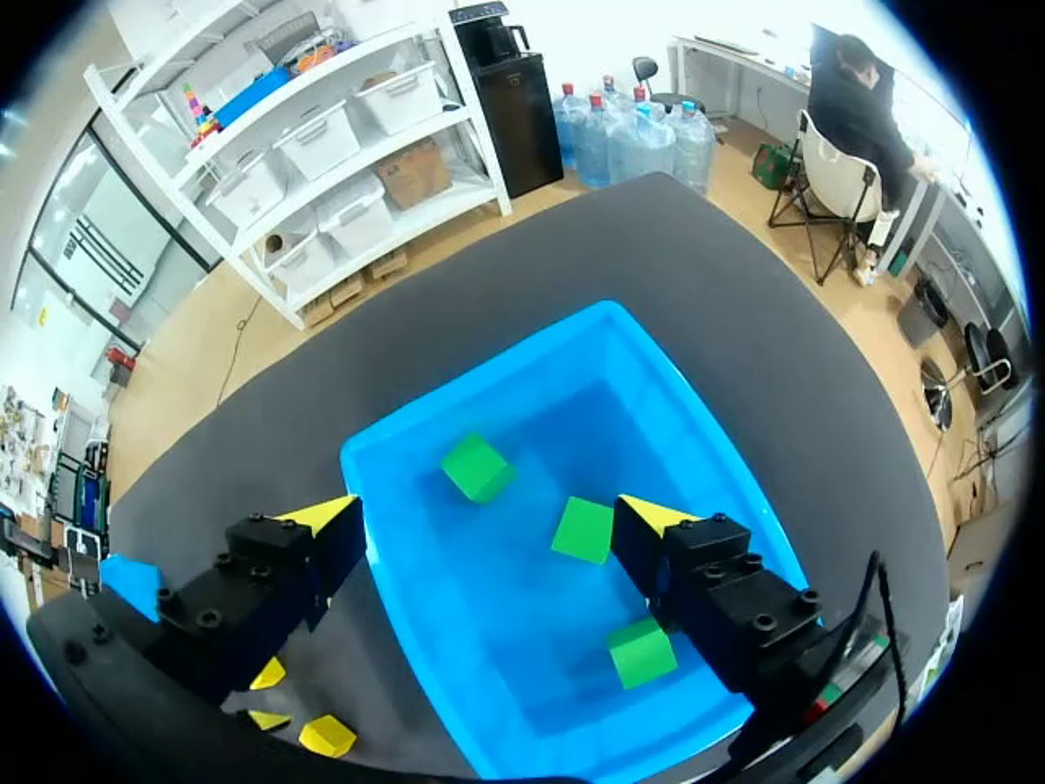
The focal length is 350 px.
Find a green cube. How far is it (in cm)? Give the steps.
Position in the image: (474, 466)
Edge pixels: (458, 488), (495, 451)
Span in the image = √((495 − 458)² + (488 − 451)²) = 52 px
Real span ≈ 2.9 cm
Distance from the camera = focal length × real span ÷ span in the image = 350 × 2.9 ÷ 52 = 19.5 cm
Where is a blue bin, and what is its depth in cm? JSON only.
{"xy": [502, 621], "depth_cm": 16.7}
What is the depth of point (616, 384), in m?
0.207
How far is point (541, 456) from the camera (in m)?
0.209
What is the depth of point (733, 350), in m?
0.212
